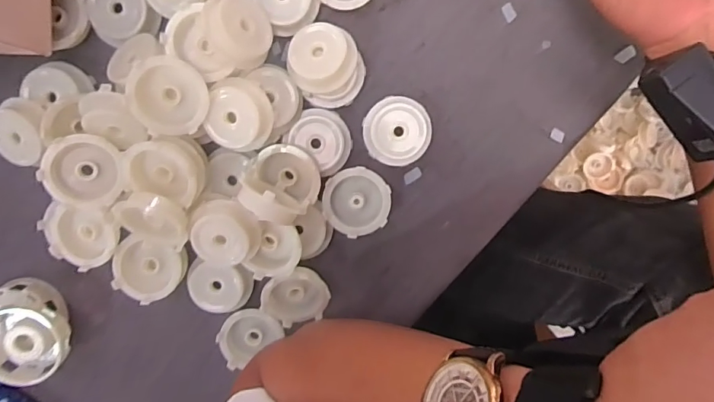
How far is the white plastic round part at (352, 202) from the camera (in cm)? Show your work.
Opposite edges: (356, 166), (356, 238)
Physical span ≈ 5.9 cm
Apparent span = 238 - 166 = 72 px
Focal length ≈ 450 px
Distance from the camera = focal length × physical span / apparent span = 450 × 5.9 / 72 = 36.9 cm
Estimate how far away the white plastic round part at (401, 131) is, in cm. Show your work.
Opposite edges: (397, 96), (397, 166)
Physical span ≈ 5.7 cm
Apparent span = 166 - 96 = 70 px
Distance from the camera = focal length × physical span / apparent span = 450 × 5.7 / 70 = 36.6 cm
